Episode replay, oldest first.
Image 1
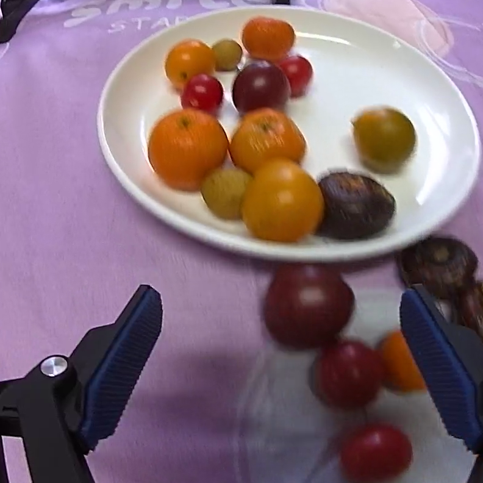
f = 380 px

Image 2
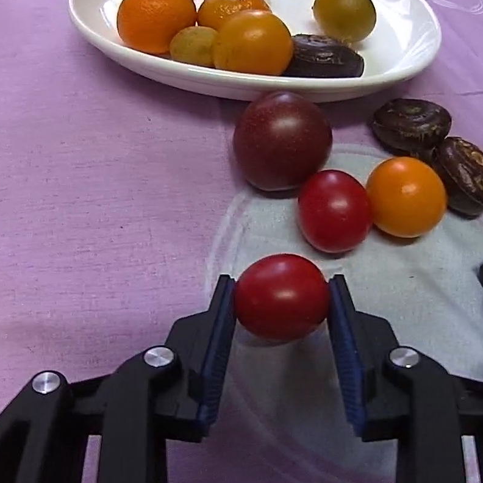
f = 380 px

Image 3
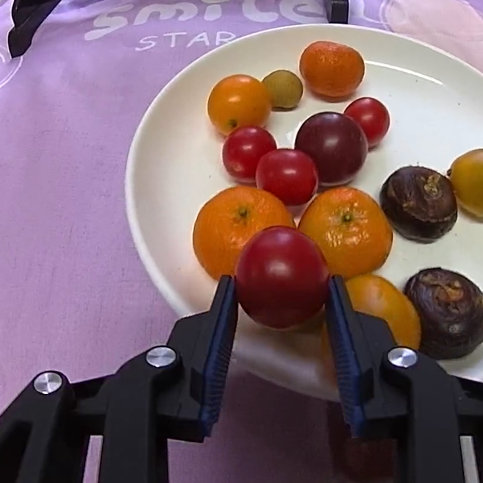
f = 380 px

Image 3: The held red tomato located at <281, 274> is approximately 2.8 cm in width.
